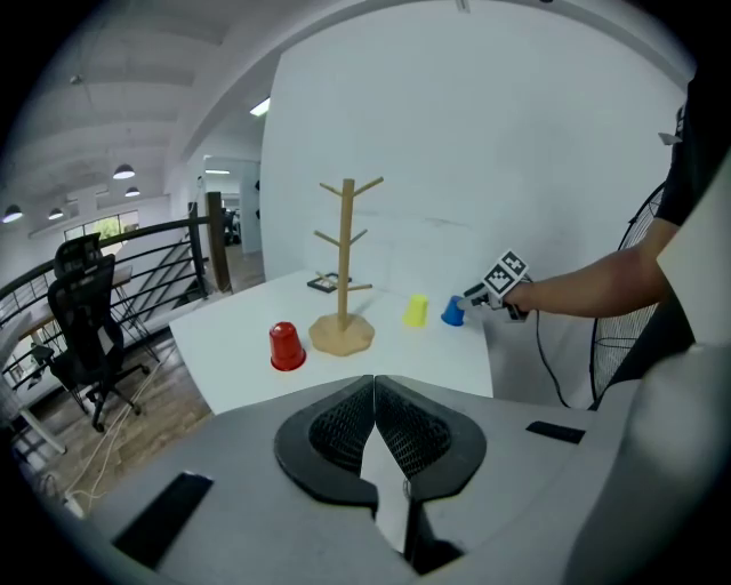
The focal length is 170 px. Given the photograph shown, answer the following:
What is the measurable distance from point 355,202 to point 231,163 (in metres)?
4.558

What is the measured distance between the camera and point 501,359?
0.530 meters

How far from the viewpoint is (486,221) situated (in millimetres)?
435

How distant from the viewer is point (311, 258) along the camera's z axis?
0.808m

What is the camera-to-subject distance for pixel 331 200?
0.654m

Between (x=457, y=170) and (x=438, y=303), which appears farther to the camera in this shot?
(x=438, y=303)

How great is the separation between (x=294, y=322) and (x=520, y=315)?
0.577 meters

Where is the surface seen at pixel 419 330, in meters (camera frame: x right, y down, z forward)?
(0.140, 0.108, 0.459)

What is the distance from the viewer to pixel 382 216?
23.07 inches

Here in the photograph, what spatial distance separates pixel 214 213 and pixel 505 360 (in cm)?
255.0

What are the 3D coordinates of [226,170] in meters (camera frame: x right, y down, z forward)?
(-3.234, -2.755, 2.797)

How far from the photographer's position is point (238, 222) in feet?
11.884

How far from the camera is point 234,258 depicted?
3.558 m

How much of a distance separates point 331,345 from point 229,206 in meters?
4.938

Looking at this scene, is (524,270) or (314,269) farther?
(314,269)

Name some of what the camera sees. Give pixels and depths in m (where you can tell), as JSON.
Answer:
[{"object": "office chair", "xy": [80, 307]}, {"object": "red cup", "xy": [286, 345], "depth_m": 0.290}]

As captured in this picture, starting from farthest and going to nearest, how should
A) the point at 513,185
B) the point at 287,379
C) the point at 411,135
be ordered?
the point at 411,135 > the point at 513,185 > the point at 287,379

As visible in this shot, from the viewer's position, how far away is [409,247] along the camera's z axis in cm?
57.8
